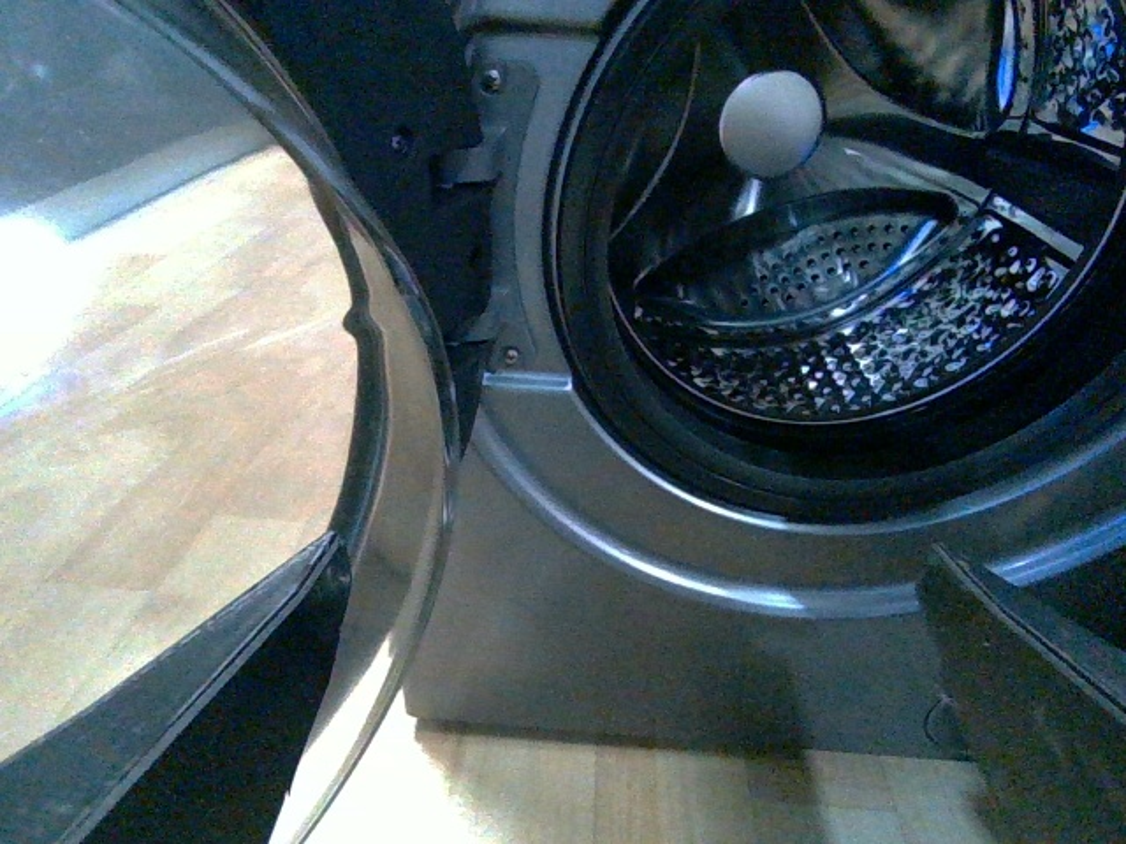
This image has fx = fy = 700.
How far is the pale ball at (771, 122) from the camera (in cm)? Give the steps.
Actual size ≈ 10.8 cm
Opposite edges: (771, 72), (771, 178)
Size in pixels = 178 - 72 = 106 px
Distance = focal length · actual size / size in pixels = 700 · 10.8 / 106 = 71.3 cm
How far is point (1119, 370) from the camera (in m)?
0.41
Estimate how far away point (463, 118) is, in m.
0.31
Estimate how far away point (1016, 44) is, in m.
0.67
